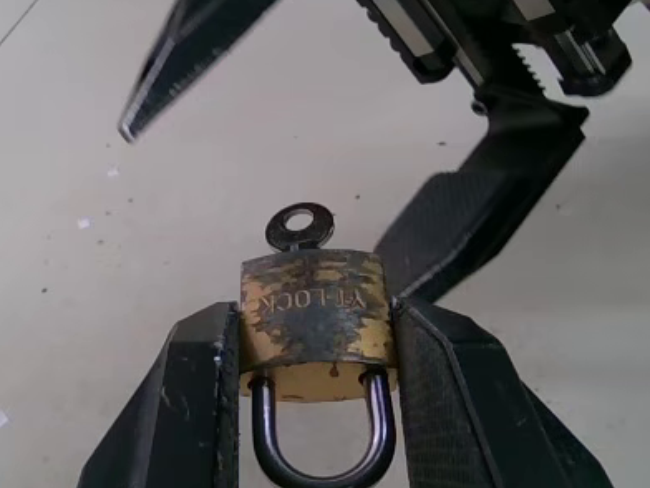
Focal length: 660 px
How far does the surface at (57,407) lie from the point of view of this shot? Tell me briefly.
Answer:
18.6cm or so.
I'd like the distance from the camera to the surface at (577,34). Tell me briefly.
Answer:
The camera is 12.5cm from the surface at (577,34).
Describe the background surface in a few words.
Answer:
Pale, plain surface with scattered specks
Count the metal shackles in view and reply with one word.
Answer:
One
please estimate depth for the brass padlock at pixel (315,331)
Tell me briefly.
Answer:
Roughly 9.2cm from the viewpoint.
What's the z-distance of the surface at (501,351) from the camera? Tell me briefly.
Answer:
Estimated at 7.7cm.
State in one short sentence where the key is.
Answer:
The key is in the padlock.
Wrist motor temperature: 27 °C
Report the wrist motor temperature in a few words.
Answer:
27 °C
